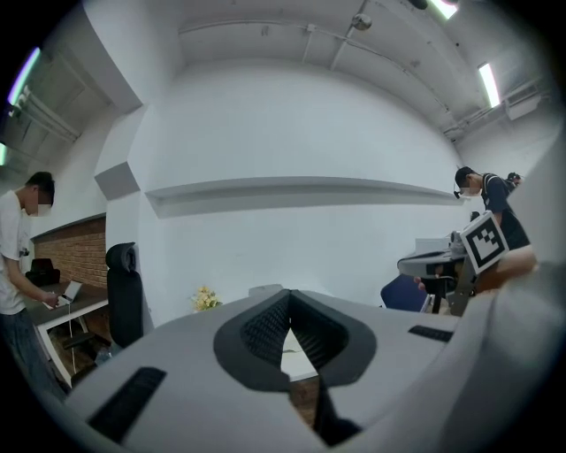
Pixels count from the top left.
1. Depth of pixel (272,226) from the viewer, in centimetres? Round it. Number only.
87
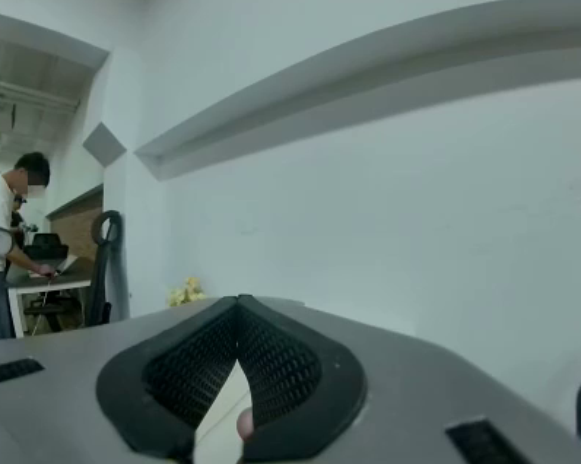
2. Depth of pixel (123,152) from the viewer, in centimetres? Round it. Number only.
87
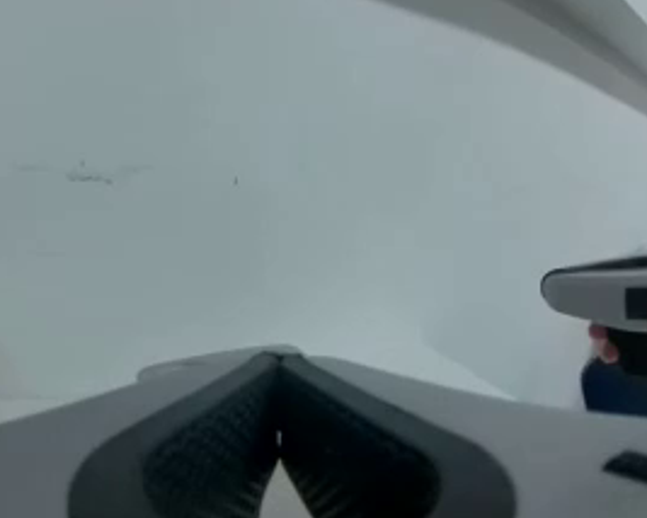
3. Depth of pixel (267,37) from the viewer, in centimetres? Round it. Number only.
40
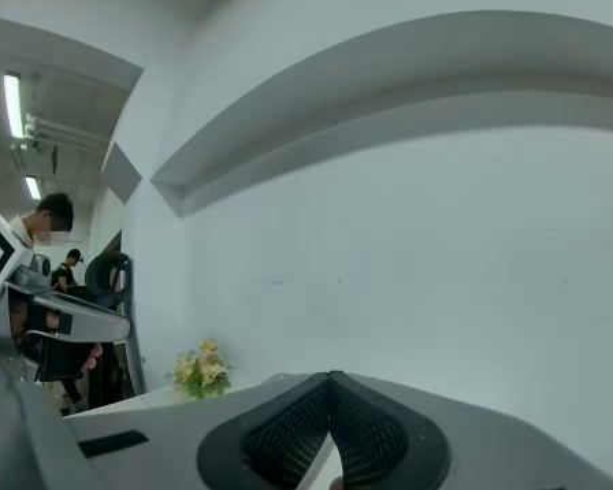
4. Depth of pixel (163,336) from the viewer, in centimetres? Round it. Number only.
72
